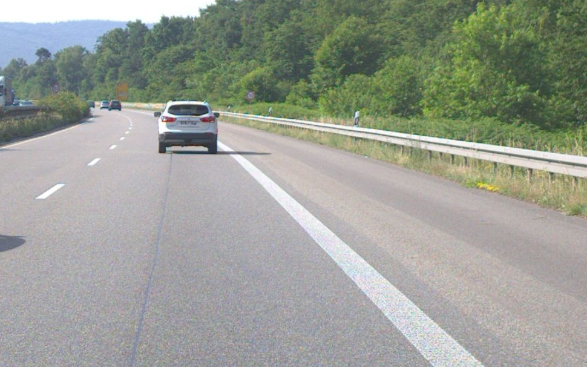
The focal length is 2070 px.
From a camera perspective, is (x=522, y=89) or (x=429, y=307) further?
(x=522, y=89)

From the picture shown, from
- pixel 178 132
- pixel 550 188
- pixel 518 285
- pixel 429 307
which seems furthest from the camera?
pixel 178 132

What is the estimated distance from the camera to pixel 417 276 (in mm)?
18902

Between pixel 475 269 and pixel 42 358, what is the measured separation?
7.65 m

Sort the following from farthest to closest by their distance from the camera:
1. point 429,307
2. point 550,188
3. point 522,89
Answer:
1. point 522,89
2. point 550,188
3. point 429,307

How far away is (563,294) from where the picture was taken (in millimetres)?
17373

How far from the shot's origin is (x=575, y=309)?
52.4ft

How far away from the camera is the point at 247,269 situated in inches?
753

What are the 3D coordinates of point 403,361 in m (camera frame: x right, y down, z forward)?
(0.67, 1.07, 12.57)

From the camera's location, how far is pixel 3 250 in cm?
2131

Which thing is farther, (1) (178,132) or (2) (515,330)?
(1) (178,132)

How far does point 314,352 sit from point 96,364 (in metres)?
1.56

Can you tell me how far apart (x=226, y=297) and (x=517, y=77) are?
5854 cm

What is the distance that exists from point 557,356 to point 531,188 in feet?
73.1

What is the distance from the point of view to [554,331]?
47.3 feet

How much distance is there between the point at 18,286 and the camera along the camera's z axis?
17.2 meters

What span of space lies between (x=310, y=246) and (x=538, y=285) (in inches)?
200

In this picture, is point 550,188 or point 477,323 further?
point 550,188

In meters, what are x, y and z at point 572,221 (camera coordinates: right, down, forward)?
(3.72, 0.50, 27.85)

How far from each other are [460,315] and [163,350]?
3216mm

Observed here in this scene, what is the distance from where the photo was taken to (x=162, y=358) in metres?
12.7

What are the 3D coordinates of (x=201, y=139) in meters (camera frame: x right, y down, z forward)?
(-2.70, -1.28, 60.94)

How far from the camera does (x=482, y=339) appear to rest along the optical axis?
13.9m
